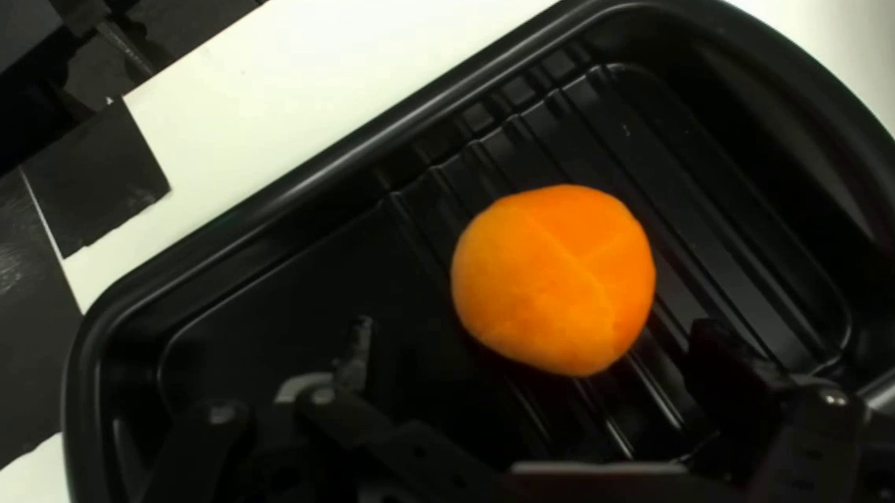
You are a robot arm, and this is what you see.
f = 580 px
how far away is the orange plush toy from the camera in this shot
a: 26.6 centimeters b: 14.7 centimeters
b
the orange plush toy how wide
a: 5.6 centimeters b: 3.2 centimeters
a
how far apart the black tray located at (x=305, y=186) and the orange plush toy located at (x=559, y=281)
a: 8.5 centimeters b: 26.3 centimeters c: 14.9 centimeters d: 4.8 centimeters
a
